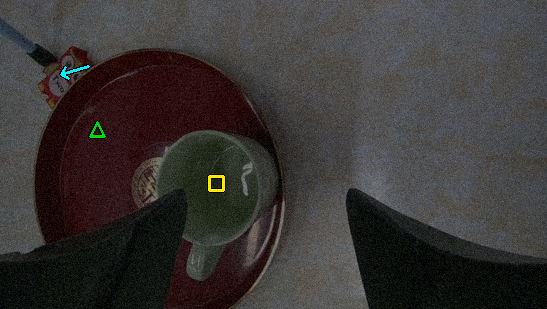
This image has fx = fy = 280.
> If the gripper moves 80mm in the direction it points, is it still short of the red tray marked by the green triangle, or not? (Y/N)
Y
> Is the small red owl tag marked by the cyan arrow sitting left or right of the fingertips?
left
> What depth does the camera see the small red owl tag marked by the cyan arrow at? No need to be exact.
325mm
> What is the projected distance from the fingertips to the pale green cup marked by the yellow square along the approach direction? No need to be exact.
89mm
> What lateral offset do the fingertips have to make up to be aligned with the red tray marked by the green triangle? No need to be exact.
left: 210mm
